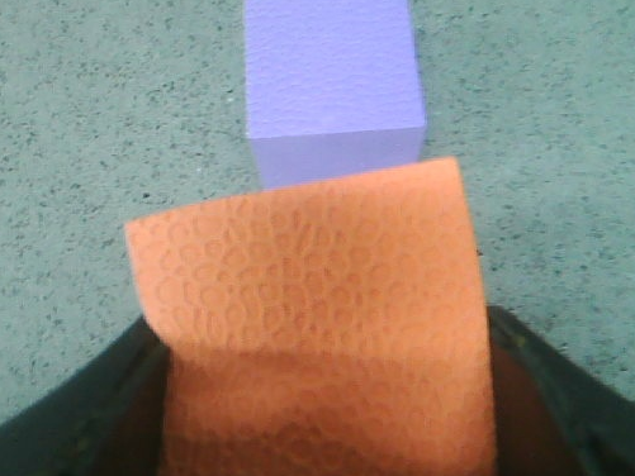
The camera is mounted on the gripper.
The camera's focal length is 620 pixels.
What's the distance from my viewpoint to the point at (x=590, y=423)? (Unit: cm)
I'd say 7.8 cm.
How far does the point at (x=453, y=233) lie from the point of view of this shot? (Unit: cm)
Around 10.6 cm.
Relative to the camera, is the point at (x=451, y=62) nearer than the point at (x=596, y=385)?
no
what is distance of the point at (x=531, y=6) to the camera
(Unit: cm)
Approximately 29.4 cm.
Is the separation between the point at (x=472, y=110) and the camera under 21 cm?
no
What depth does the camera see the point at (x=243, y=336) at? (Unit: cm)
Looks like 10.1 cm.
